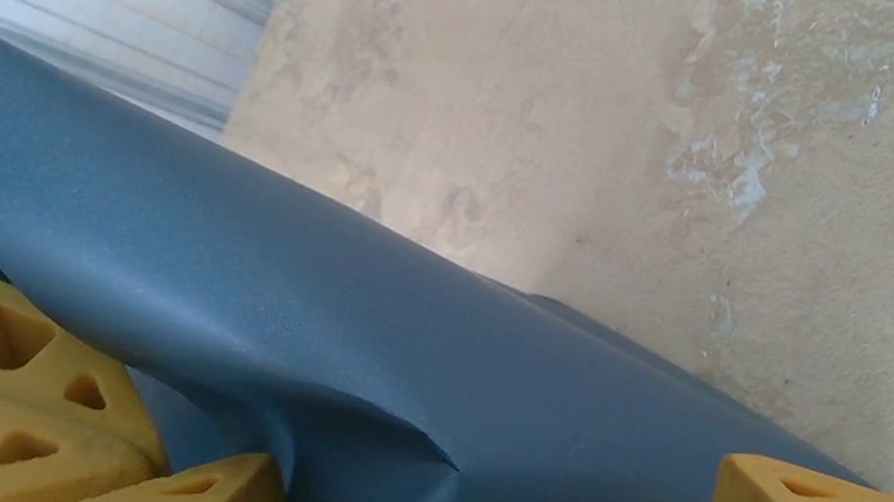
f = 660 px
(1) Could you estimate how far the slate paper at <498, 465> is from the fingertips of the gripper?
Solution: 1.7 cm from the fingertips.
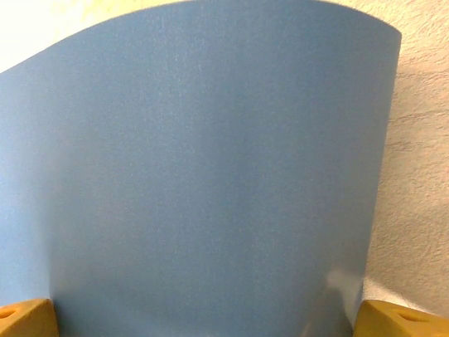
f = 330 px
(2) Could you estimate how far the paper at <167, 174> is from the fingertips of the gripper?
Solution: 5.4 cm from the fingertips.
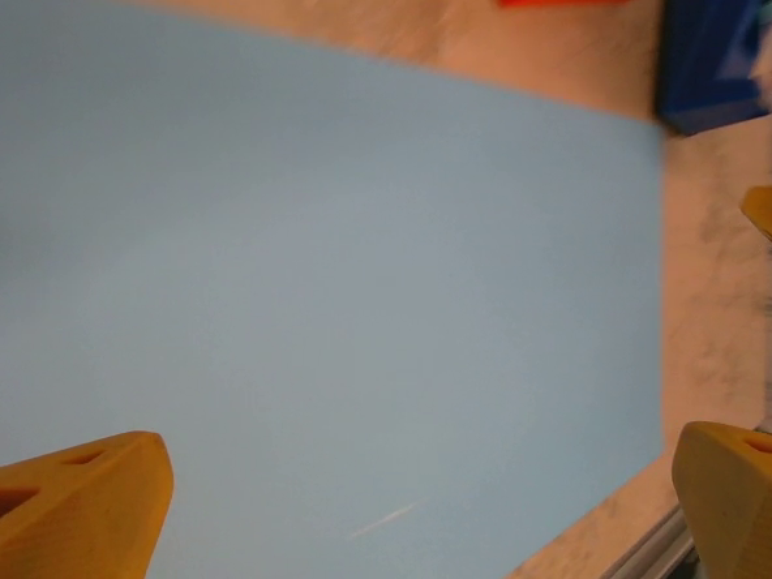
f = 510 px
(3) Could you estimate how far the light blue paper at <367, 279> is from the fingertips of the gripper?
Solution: 12.4 cm from the fingertips.
